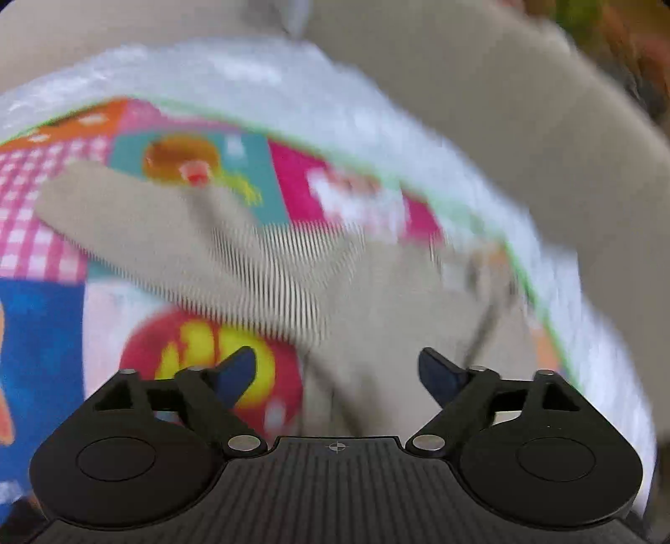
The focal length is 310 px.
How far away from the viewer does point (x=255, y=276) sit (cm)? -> 24.7 cm.
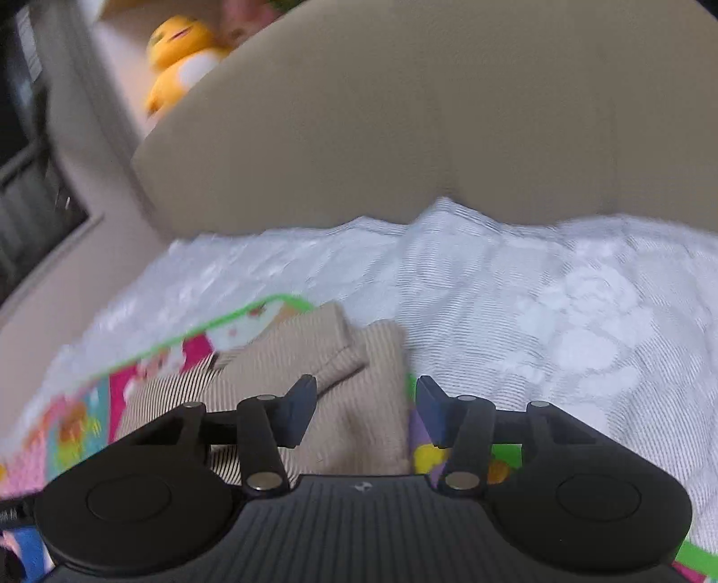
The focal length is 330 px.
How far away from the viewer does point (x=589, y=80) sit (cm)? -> 20.1 cm.
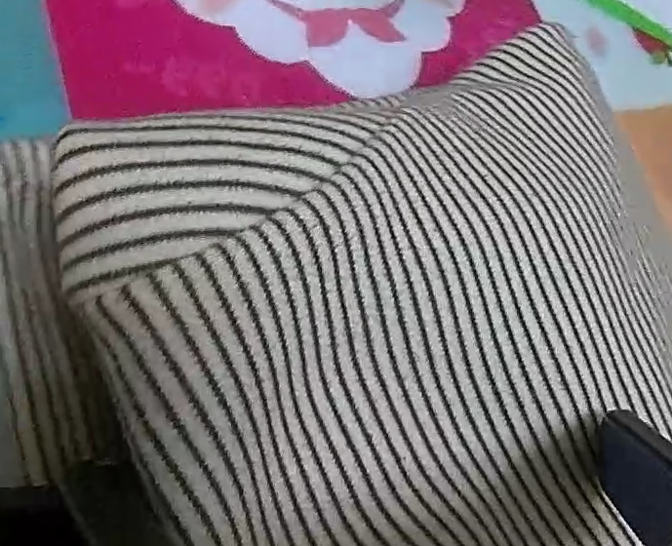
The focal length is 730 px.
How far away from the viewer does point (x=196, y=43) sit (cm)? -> 19.7 cm.
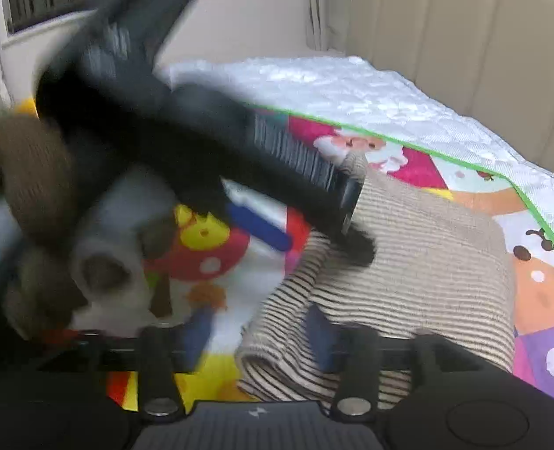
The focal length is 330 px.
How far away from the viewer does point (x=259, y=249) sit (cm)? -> 28.0 cm.
